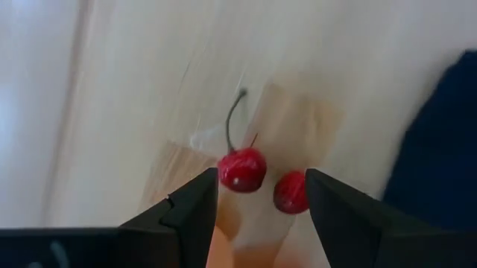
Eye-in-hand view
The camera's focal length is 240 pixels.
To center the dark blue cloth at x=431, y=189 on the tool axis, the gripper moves 3.9 inches to the right and 0.8 inches down.
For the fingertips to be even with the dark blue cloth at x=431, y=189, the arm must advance 0.9 inches.
